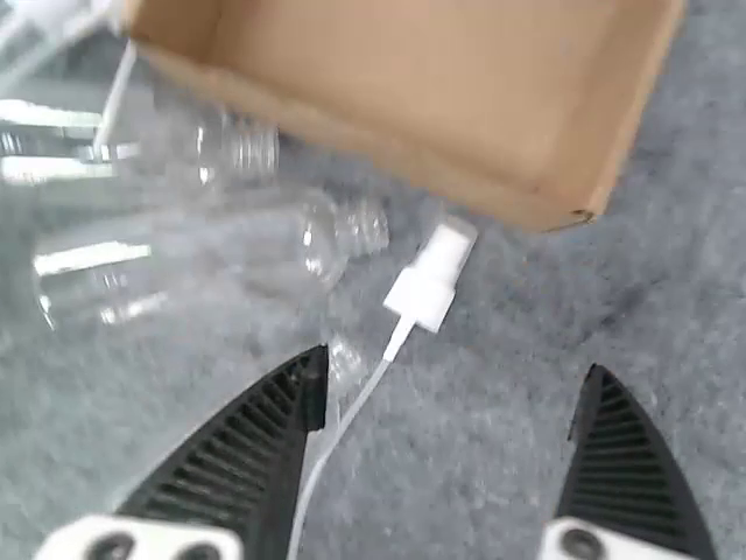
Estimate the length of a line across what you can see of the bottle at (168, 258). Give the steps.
True size ≈ 14.2 cm
Endpoints: (32, 275), (387, 232)
Size in pixels = √((387 − 32)² + (275 − 232)²) = 358 px
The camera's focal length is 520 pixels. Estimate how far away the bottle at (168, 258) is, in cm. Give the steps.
Distance from the camera = focal length × true size / size in pixels = 520 × 14.2 / 358 = 20.6 cm
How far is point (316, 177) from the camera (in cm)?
21.3
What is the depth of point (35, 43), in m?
0.211
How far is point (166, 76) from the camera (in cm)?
20.8
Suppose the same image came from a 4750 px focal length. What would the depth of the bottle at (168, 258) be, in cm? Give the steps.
Distance from the camera = focal length × true size / size in pixels = 4750 × 14.2 / 358 = 188.4 cm
